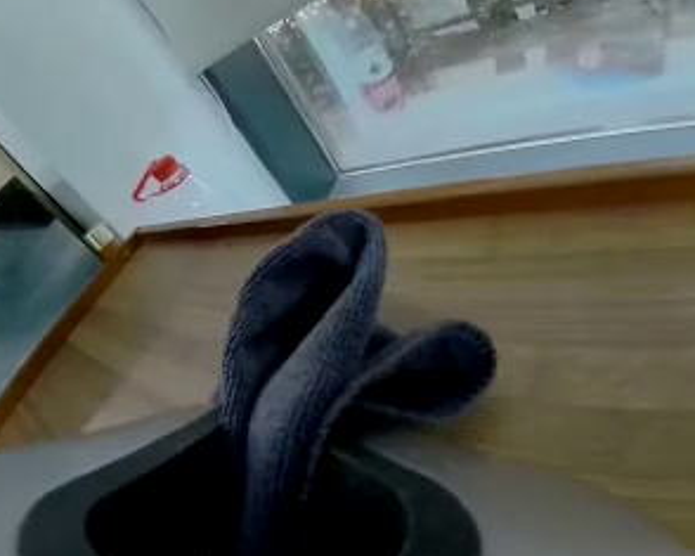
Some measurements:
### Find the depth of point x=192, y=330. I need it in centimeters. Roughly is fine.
21cm.

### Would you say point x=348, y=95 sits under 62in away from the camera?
Yes.

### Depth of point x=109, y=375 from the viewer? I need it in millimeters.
206mm.

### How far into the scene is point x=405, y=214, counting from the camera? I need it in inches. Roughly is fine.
7in.

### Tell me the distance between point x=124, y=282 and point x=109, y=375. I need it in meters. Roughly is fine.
0.11m.

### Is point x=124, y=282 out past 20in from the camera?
No.

